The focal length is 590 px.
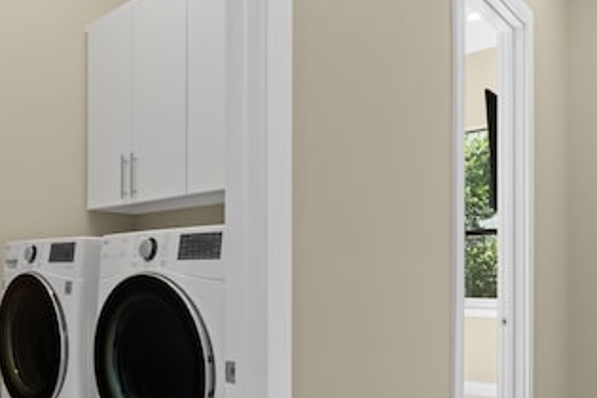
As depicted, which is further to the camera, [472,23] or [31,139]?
[472,23]

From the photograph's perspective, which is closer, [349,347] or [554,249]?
[349,347]

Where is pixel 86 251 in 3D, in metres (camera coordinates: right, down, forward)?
(-0.73, 0.18, 1.94)

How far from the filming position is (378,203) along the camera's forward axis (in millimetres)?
1742

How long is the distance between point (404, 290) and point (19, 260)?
57.3 inches

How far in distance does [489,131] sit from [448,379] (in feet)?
11.8

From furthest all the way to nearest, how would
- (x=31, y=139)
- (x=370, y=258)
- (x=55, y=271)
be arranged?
(x=31, y=139), (x=55, y=271), (x=370, y=258)

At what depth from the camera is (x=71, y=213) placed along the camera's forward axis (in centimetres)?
276

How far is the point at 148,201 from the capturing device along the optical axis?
2.54 meters

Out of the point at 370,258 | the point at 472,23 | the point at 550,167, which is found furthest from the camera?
the point at 472,23

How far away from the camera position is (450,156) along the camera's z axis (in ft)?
7.11

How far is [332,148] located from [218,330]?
1.82 feet

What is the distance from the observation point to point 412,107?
1960 mm

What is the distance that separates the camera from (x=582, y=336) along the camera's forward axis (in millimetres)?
3370

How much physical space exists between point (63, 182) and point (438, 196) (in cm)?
173

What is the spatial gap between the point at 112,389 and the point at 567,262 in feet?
8.90

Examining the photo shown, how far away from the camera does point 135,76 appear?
103 inches

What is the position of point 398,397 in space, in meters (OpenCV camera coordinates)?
(0.30, 0.60, 1.77)

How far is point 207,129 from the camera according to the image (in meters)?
2.31

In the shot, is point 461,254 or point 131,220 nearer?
point 461,254

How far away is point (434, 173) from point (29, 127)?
1789 millimetres

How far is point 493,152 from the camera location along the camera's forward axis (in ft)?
17.2

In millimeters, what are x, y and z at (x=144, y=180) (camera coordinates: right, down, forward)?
(-674, -74, 2533)
